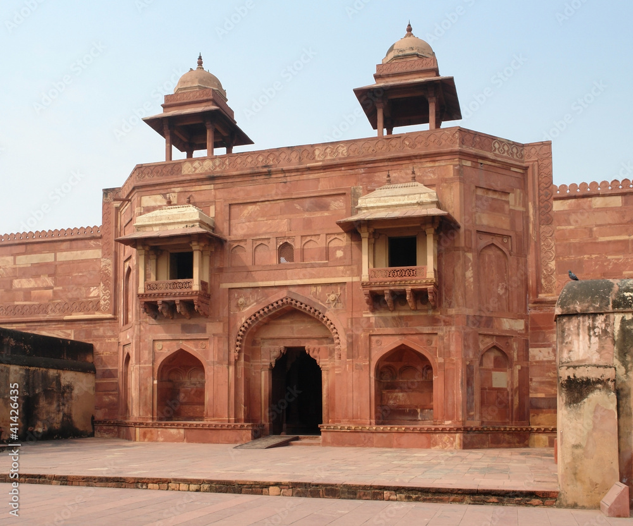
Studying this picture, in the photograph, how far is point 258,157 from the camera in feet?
53.3

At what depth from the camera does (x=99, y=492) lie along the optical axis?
27.9ft

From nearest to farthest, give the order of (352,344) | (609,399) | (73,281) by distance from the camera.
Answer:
1. (609,399)
2. (352,344)
3. (73,281)

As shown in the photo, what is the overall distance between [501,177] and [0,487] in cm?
1099

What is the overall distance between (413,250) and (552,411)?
14.2ft

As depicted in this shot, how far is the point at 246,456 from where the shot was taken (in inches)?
480

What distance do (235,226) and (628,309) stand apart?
1005cm

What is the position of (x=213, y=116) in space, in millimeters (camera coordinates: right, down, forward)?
(-2497, -3551, 17719)

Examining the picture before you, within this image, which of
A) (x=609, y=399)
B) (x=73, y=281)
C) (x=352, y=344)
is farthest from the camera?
(x=73, y=281)

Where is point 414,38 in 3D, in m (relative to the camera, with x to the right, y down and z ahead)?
(2.30, -5.30, 17.28)

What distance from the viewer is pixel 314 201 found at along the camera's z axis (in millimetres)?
15711

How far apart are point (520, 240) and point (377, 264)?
309 centimetres

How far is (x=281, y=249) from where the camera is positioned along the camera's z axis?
51.9 ft

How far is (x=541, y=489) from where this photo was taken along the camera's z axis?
7.68m

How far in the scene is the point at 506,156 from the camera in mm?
15477

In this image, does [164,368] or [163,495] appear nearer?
[163,495]

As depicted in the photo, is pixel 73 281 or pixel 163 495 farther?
pixel 73 281

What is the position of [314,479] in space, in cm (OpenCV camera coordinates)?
(-2, 251, 852)

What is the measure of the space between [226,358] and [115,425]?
377cm

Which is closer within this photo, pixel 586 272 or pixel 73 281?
pixel 586 272

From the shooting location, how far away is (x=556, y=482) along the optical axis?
324 inches

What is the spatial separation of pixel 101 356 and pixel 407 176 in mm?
8965

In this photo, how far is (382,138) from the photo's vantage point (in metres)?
15.5
